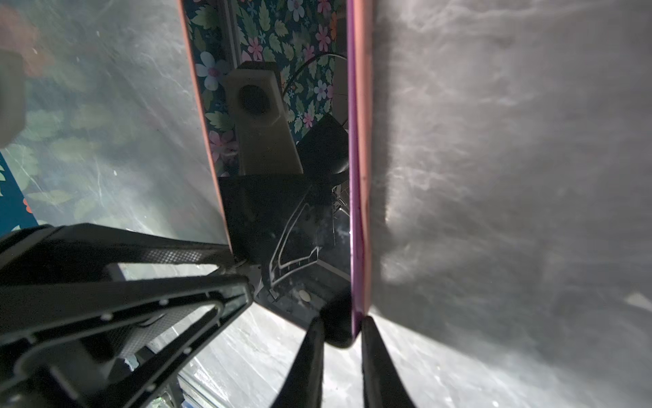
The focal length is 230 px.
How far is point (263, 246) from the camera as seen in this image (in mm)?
107

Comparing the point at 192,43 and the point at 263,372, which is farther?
the point at 263,372

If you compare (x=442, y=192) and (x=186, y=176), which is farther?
(x=186, y=176)

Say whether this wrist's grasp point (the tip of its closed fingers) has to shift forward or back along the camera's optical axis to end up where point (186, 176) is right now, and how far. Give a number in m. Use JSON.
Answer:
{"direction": "forward", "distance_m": 0.042}

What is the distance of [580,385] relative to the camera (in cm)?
7.3

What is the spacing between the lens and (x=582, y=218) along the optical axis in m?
0.06

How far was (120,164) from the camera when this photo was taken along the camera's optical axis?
6.77 inches

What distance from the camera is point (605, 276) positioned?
2.40 inches

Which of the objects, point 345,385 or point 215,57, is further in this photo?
point 345,385

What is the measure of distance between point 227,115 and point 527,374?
0.14 m

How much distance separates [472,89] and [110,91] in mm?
203

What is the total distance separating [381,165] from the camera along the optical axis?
0.260ft

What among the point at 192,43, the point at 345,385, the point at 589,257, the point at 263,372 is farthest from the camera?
the point at 263,372

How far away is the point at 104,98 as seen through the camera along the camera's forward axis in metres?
0.15

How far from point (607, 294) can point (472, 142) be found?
0.05 m

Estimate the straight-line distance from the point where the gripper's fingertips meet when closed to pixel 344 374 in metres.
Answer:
0.05

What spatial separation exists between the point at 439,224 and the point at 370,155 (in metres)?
0.03

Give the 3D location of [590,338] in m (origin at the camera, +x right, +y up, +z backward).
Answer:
(0.074, -0.039, -0.067)

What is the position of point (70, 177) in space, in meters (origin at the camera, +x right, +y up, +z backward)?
(-0.275, 0.018, -0.232)

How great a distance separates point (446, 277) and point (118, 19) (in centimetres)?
19.5

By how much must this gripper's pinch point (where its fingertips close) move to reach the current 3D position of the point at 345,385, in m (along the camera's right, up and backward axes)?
(0.004, -0.051, -0.036)

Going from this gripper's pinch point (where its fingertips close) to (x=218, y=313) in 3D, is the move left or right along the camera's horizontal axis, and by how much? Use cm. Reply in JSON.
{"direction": "left", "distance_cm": 5.1}

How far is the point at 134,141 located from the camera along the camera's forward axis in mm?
151

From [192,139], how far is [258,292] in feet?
0.28

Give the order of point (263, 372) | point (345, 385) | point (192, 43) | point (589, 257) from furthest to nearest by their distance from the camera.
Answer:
1. point (263, 372)
2. point (345, 385)
3. point (192, 43)
4. point (589, 257)

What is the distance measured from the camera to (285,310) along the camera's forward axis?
0.11 metres

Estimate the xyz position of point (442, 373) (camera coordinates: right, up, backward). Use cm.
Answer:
(4.3, -7.0, -9.6)
